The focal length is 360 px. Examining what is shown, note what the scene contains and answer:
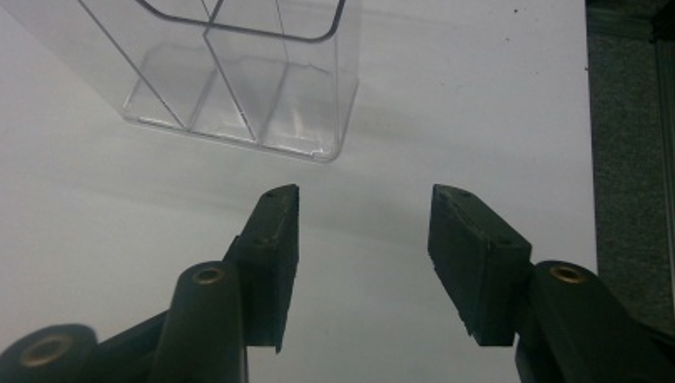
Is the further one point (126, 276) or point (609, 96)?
point (609, 96)

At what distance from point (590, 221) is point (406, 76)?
0.116m

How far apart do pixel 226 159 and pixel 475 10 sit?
169 millimetres

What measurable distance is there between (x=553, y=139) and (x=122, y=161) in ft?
0.740

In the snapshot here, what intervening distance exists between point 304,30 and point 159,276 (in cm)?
15.9

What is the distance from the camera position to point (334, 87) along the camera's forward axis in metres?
0.150

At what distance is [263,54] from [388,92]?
8.6 centimetres

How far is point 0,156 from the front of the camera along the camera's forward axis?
0.645 feet

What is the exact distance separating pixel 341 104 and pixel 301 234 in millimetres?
65

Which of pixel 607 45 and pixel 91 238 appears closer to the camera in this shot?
pixel 91 238

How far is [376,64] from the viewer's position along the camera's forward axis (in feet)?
0.679

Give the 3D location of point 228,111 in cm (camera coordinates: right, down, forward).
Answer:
(-5.4, -3.9, 17.6)

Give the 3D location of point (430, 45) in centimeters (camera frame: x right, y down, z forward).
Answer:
(5.3, -8.3, 20.8)

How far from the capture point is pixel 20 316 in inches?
6.50

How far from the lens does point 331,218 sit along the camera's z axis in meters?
0.178

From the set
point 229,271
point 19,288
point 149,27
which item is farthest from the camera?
point 19,288

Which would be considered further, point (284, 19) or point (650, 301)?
point (650, 301)

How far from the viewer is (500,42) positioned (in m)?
0.206

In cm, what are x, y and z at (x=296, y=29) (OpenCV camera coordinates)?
(-2.5, -9.9, 22.0)

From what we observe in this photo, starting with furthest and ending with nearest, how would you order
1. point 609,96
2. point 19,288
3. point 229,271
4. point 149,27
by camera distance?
1. point 609,96
2. point 19,288
3. point 149,27
4. point 229,271

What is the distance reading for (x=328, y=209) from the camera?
18.0 centimetres

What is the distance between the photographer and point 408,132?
0.190 metres

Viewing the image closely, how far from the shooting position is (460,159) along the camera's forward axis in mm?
183
